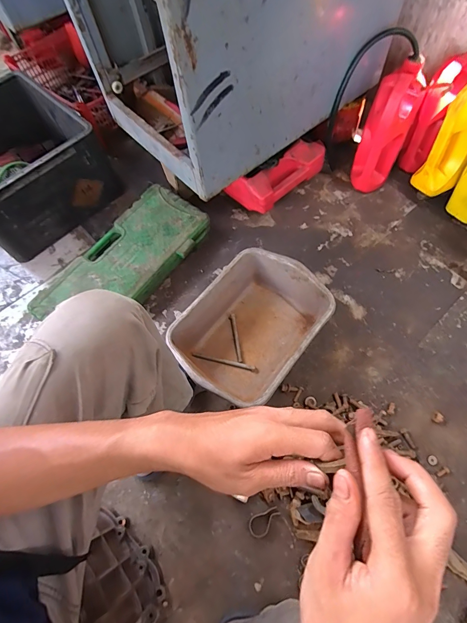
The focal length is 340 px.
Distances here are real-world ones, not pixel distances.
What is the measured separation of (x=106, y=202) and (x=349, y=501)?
42.04 inches

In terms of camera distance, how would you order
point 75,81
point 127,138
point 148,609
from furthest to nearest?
point 75,81 → point 127,138 → point 148,609

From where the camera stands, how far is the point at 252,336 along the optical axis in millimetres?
846

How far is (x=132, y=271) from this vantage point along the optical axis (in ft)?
2.874

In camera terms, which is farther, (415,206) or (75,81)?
(75,81)

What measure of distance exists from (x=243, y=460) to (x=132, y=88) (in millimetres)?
1014

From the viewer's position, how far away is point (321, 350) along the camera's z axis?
0.815m

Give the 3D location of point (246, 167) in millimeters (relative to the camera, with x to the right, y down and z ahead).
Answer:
(35, -348, 833)

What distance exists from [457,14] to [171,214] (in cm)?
88.4

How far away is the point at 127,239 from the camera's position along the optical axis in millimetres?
919

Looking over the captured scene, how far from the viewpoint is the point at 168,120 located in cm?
92.4

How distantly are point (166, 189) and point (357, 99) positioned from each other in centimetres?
60.3

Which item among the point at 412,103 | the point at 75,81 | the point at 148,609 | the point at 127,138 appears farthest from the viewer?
the point at 75,81

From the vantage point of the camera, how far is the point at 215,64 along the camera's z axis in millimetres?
594

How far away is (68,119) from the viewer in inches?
37.90

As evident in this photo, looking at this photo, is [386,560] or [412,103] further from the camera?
[412,103]

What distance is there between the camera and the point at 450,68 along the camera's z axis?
800 millimetres

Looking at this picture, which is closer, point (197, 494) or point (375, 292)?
point (197, 494)

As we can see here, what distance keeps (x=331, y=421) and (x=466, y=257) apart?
0.894m

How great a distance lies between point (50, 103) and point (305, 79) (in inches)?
28.15

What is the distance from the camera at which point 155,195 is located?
0.973 m

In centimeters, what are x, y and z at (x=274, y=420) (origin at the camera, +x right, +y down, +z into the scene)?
(3.2, 8.5, 25.9)

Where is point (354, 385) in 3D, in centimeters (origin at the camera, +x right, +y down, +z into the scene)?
(29.0, 17.8, 78.4)
